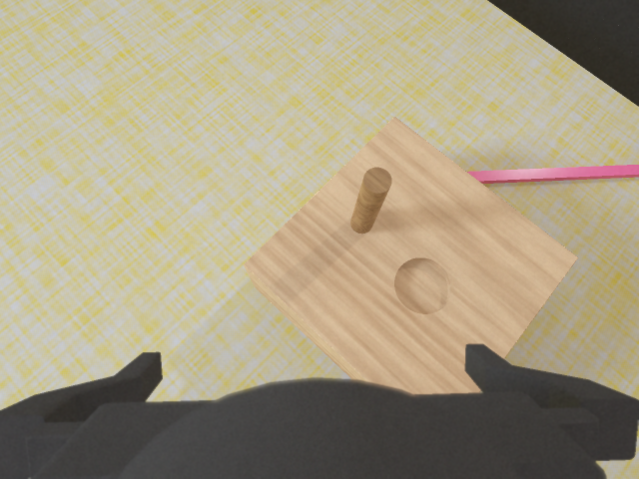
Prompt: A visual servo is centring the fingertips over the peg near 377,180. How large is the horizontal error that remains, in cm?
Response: About 9.4 cm

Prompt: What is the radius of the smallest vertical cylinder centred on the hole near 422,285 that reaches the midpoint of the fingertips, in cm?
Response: About 8.4 cm

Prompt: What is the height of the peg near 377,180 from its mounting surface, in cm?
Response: About 6.1 cm

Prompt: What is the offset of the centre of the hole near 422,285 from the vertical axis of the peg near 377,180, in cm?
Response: About 5.4 cm

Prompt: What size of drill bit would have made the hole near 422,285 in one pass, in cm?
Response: About 3.5 cm

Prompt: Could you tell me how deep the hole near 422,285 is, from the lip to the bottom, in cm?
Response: About 0.6 cm

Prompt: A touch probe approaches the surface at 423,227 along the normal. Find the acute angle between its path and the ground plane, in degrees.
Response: About 90°

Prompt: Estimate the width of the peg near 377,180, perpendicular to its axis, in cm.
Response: About 1.4 cm

